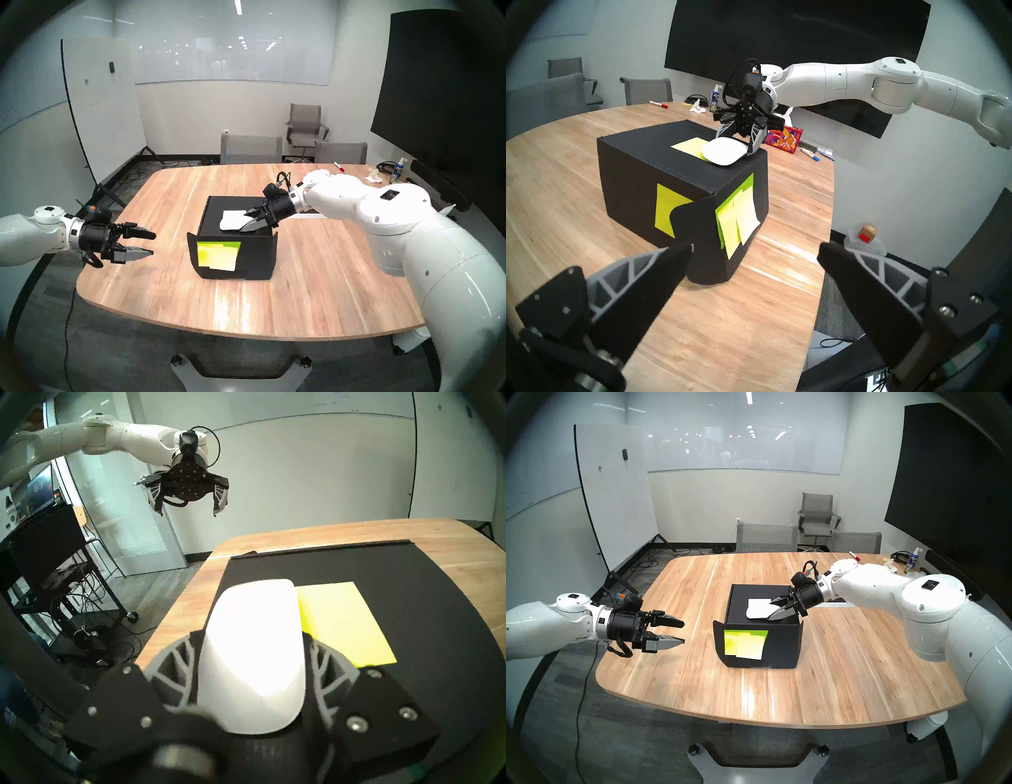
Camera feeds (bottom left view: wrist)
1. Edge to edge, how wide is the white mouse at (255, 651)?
Roughly 5.2 cm.
